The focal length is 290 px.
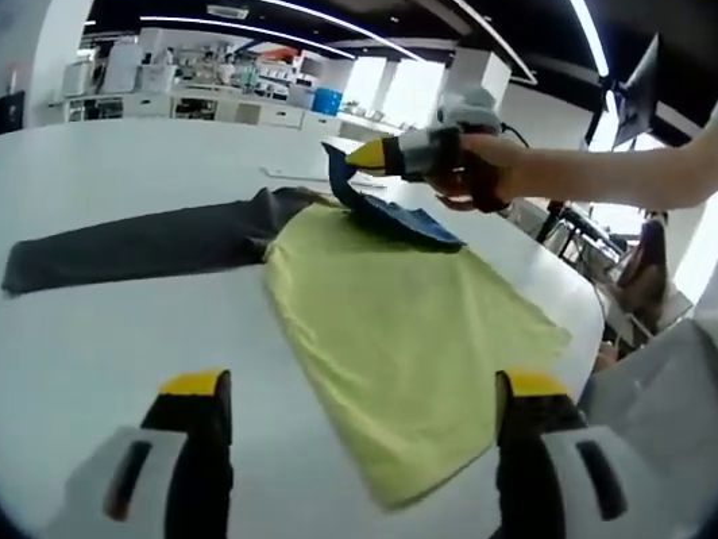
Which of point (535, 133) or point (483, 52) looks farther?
point (535, 133)

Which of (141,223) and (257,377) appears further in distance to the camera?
(141,223)

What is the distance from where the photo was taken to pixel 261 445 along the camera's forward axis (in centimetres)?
13.7

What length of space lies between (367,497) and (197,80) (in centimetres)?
646.8

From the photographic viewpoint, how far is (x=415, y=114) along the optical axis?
5150 mm

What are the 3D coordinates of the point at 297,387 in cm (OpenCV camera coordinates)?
(-4.2, 8.1, 18.2)

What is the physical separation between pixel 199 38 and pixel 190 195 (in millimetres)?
6716

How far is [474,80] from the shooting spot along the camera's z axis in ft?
11.36

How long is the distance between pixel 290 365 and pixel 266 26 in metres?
7.07

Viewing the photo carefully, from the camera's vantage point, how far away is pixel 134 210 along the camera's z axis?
278 mm

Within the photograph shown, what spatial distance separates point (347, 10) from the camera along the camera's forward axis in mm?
3390

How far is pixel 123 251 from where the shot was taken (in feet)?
0.71

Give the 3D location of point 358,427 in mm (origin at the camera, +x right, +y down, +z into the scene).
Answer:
(-1, 104, 167)

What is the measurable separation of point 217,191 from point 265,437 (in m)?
0.36

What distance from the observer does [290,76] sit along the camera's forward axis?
5.03 meters

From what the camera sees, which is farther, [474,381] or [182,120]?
[182,120]

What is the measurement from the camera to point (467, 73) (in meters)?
3.52

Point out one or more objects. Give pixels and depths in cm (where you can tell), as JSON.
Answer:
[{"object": "white table", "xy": [93, 343]}, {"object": "dark grey sleeve", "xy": [135, 242], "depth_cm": 23.4}]
